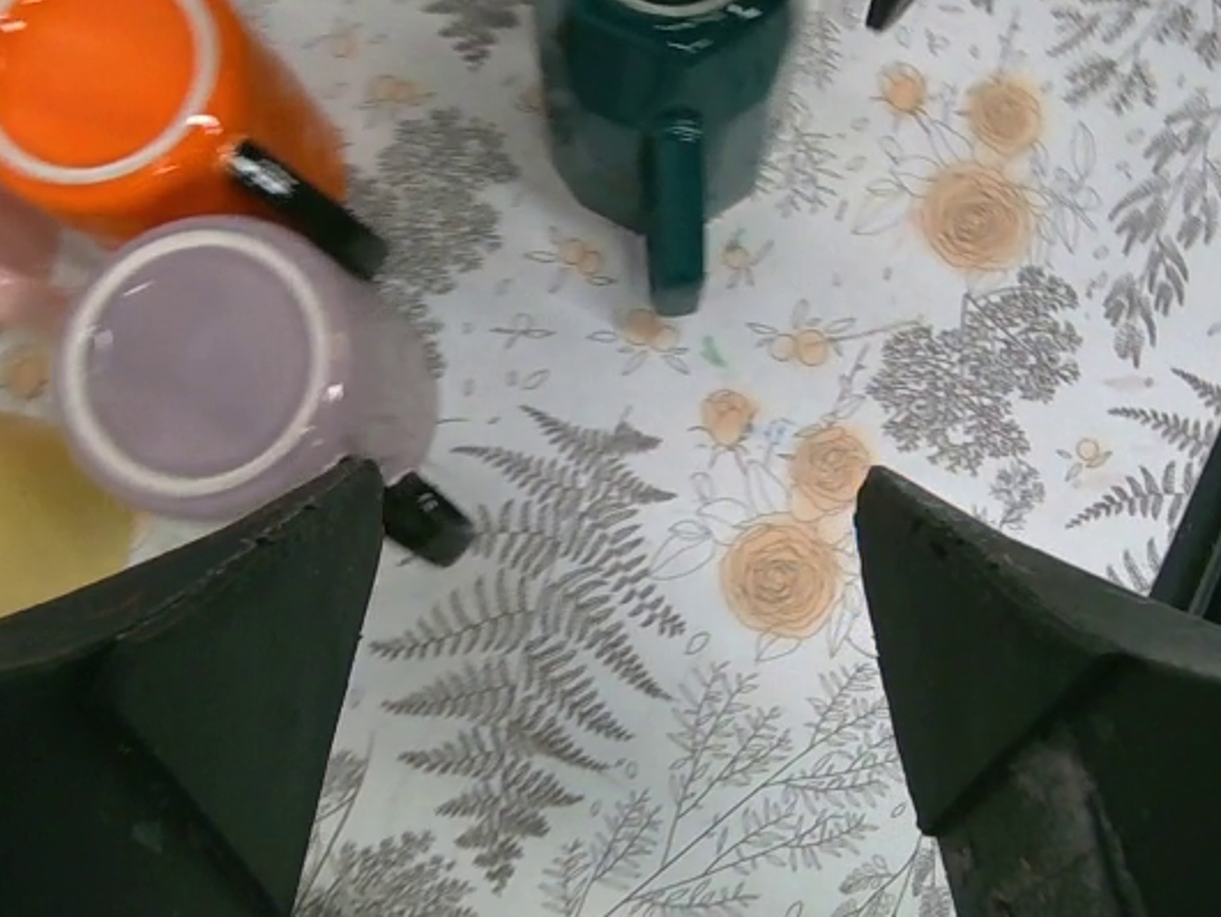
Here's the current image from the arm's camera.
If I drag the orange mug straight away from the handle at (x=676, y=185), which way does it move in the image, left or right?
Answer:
left
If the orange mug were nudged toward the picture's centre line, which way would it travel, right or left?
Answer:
right
